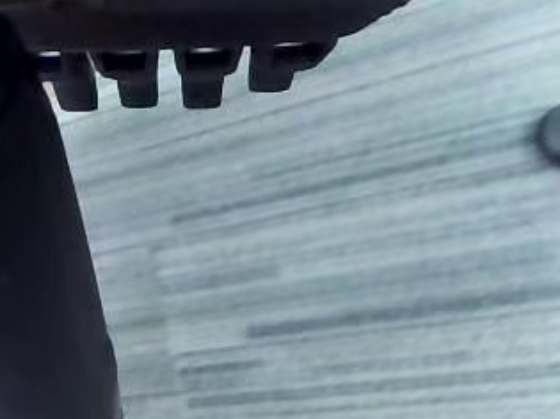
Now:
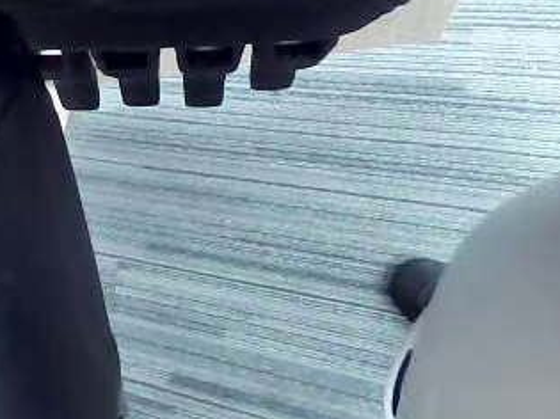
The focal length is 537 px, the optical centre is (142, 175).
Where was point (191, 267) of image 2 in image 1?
[220, 223]
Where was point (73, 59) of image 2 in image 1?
on the gripper
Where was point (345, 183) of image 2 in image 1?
[332, 83]
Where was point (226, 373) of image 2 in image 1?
[297, 307]
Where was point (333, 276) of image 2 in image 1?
[357, 172]
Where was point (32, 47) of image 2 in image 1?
on the gripper
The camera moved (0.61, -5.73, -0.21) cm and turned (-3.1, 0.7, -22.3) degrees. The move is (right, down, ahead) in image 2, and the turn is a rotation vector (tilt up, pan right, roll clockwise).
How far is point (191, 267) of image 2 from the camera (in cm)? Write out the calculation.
Same point in image 1: (220, 223)
Lens distortion: small
Without the rotation = (220, 223) rotated by (3.1, -0.7, 22.3) degrees = (195, 219)
Parallax in y = 219 - 267 = -48 px
Pixels from centre = 219 - 175 = 44 px
Depth = (focal length × move down - pixels from centre × move ahead) / parallax = (537 × (-5.73) - 44 × (-0.21)) / (-48) = (-3077.01 - (-9.24)) / (-48) = -3067.77 / (-48) = 63.9 cm
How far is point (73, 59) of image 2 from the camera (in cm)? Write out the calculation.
Same point in image 1: it moves with the camera, so can't triangulate
Depth ≈ 9.0 cm
